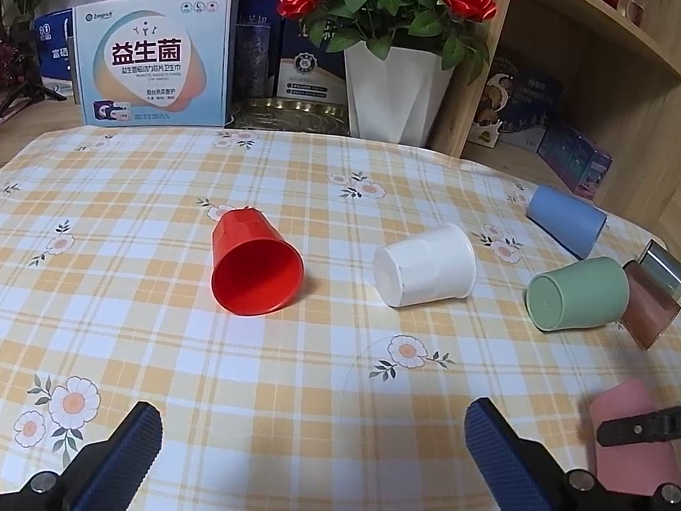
gripper aperture needed for the white cup at <434, 265>? Give it in mm. Roughly is fine.

~53 mm

Is the green cup at <587, 292> or the blue cup at <569, 220> the nearer one?

the green cup

